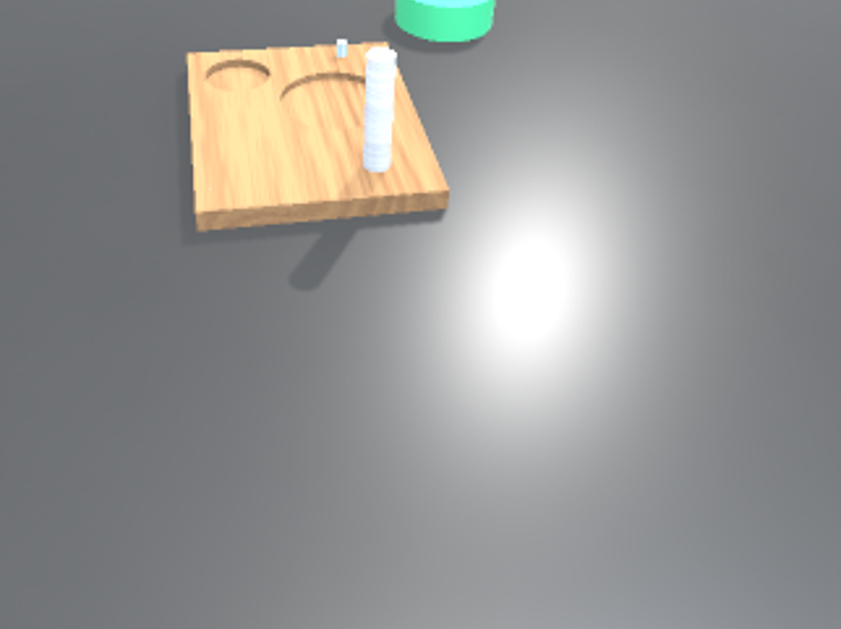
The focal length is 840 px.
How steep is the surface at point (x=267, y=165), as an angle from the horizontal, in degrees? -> 0°
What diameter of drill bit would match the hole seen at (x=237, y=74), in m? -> 0.030 m
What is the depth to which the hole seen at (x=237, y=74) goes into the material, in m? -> 0.004 m
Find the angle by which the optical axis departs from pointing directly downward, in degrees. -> 45°
